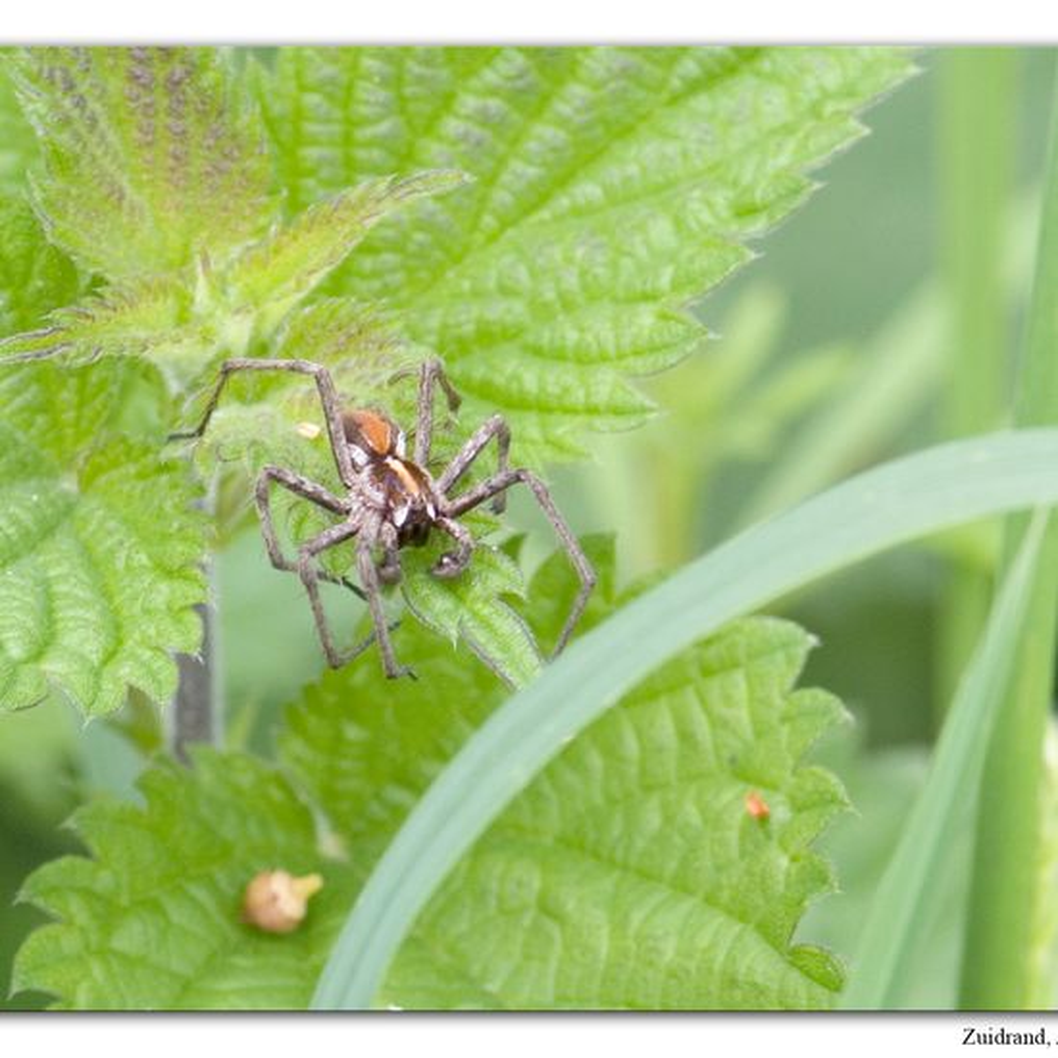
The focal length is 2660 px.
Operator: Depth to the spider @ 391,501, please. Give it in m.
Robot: Its depth is about 0.184 m.
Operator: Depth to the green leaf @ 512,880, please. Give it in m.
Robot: Its depth is about 0.188 m.
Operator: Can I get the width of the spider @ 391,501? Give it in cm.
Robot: That'd be about 2.9 cm.
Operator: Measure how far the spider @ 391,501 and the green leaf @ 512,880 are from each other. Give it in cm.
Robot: ~2.8 cm
